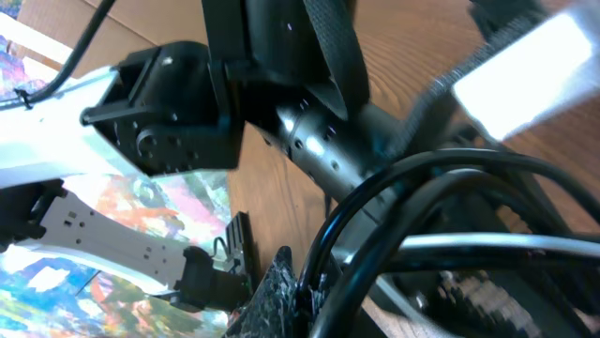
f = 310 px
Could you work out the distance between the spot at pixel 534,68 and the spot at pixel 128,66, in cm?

20.1 centimeters.

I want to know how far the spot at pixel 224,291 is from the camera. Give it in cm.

49.4 centimeters.

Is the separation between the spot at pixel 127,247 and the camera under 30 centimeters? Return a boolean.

False

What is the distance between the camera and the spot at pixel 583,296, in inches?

5.2 inches.

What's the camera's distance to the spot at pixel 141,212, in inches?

42.5 inches.

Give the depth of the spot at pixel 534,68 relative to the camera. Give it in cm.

8.7 centimeters.

